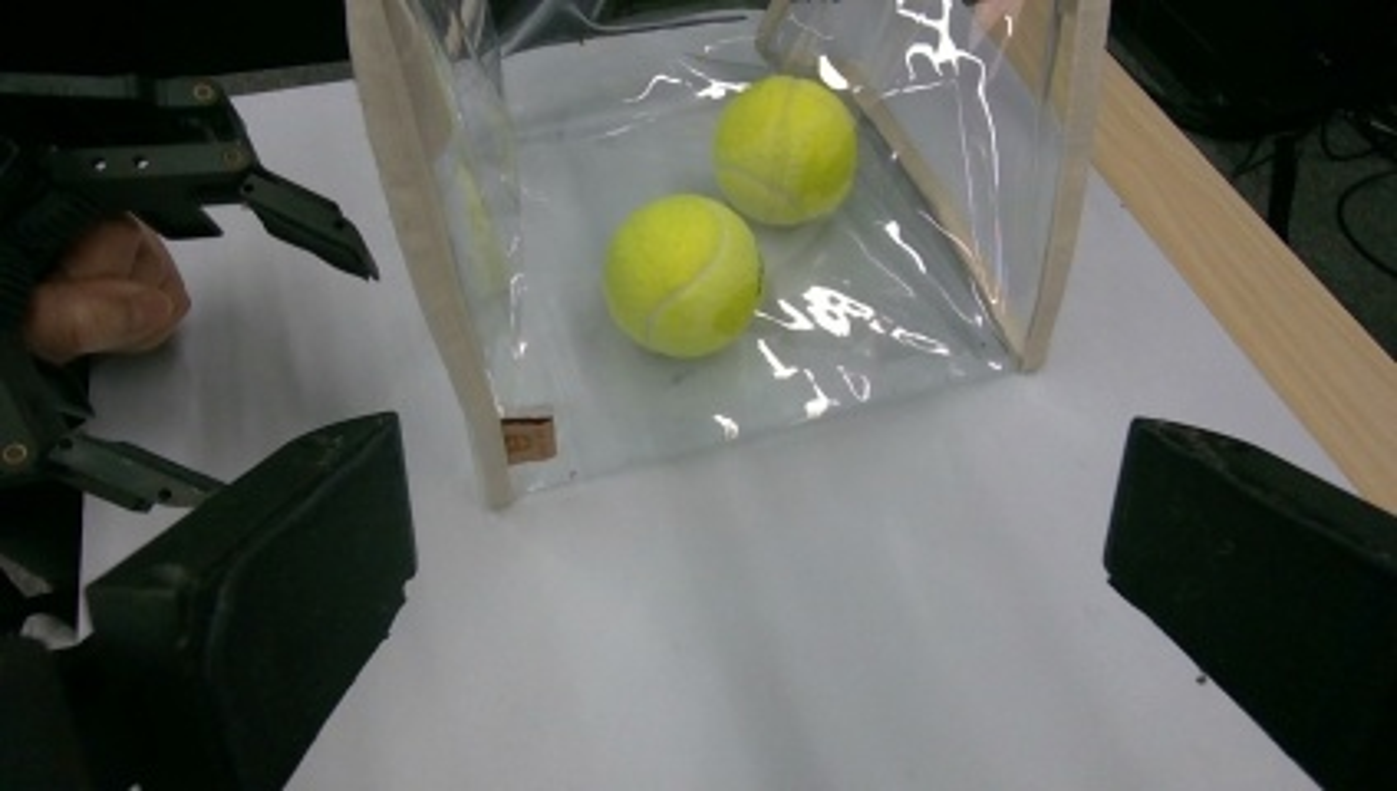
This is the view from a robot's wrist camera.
**Question:** Relative to the photo, should the small brown tag be pushed down or up so it arrives at the tennis ball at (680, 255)? Return JSON.
**Answer:** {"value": "up"}

**Question:** Given a maximum jaw aperture of 2 inches, is the tennis ball too wide to be grasped between the jaws? Return JSON.
**Answer:** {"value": true}

